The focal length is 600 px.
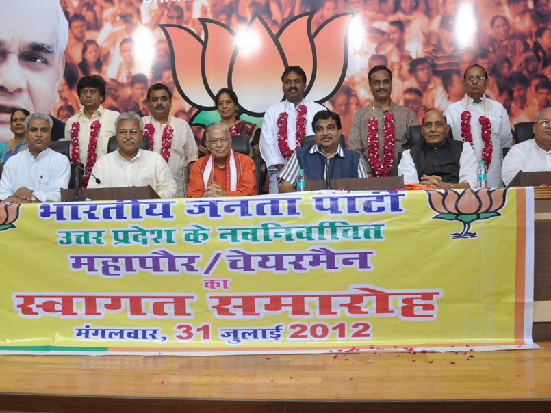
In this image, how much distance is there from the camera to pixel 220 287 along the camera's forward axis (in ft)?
8.71

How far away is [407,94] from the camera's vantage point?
17.5ft

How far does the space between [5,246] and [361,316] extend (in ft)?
5.47

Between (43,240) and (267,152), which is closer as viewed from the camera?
(43,240)

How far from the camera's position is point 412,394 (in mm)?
2006

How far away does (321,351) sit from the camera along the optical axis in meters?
2.58

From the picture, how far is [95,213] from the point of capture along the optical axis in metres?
2.72

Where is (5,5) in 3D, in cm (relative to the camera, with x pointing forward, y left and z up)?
(558, 260, 194)

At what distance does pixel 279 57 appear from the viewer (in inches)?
213

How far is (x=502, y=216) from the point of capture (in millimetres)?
2642

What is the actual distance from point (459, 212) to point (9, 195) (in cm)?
278

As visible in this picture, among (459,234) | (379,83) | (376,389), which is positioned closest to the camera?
(376,389)

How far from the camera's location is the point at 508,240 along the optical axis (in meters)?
2.64

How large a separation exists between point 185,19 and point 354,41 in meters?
1.55

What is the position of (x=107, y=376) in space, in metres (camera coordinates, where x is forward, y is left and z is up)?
(2.28, 0.64, -0.65)

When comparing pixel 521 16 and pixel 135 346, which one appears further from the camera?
pixel 521 16

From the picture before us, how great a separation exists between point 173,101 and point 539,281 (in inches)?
147

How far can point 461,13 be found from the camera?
5265mm

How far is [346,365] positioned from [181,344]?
0.74 m

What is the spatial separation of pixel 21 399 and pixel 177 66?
3.98m

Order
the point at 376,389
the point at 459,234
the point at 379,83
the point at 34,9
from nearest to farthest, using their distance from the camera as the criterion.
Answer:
the point at 376,389 < the point at 459,234 < the point at 379,83 < the point at 34,9

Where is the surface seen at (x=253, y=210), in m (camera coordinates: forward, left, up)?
(2.66, 0.10, -0.02)
